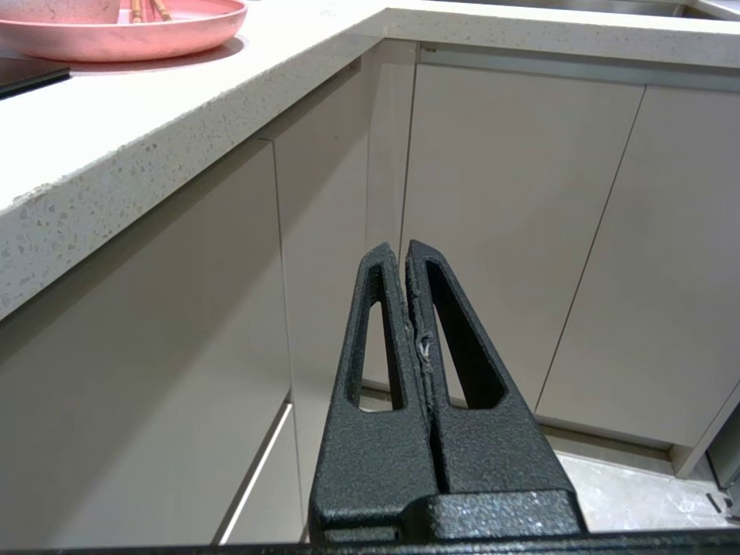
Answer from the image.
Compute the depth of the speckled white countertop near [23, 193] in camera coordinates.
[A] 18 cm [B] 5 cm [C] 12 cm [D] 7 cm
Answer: A
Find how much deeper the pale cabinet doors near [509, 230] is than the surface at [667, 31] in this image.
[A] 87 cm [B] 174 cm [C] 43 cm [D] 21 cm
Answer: D
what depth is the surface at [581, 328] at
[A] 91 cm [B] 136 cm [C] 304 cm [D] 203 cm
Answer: A
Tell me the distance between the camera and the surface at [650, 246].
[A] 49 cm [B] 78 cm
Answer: B
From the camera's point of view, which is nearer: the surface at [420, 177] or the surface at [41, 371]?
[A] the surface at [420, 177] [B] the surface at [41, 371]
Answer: B
